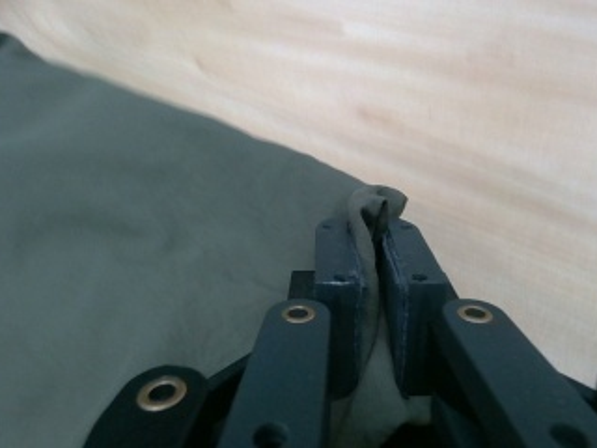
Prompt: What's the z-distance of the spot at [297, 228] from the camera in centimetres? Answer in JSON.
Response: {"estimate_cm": 12.6}

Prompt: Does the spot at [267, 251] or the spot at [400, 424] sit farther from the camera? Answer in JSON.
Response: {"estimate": "spot at [267, 251]"}

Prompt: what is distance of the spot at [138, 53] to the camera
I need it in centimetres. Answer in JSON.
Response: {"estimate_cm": 22.0}

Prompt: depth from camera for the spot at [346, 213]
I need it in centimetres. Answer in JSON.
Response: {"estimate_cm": 12.4}

